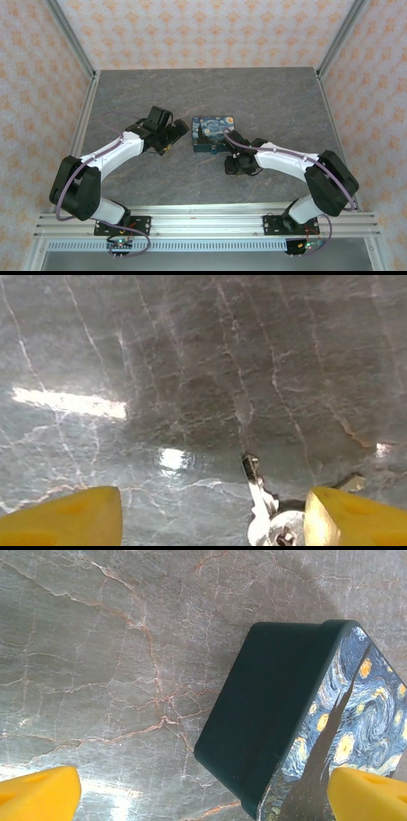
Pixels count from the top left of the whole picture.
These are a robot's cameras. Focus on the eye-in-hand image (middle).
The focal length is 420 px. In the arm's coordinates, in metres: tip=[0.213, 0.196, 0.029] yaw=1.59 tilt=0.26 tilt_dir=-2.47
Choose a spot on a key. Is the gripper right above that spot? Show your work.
Key: at (262, 507)
Where the gripper would land: (224, 466)
Error right in the picture ≈ 0.011 m
Error up in the picture ≈ -0.011 m
Picture right, in the arm's axes = (cos(yaw), sin(yaw)) = (cos(1.59), sin(1.59)) = (-0.019, 1.000)
Picture up, in the arm's axes = (-sin(yaw), cos(yaw)) = (-1.000, -0.019)
Move = error right * picture right + error up * picture up = 0.011 * (-0.019, 1.000) + (-0.011) * (-1.000, -0.019) = (0.011, 0.011) m
Goal = tip + move = (0.213, 0.196) + (0.011, 0.011) = (0.224, 0.207) m
Length of the move = sqrt(0.011^2 + 0.011^2) = 0.016 m
Lined up (within 0.02 m)? 0.016 < 0.02, so yes
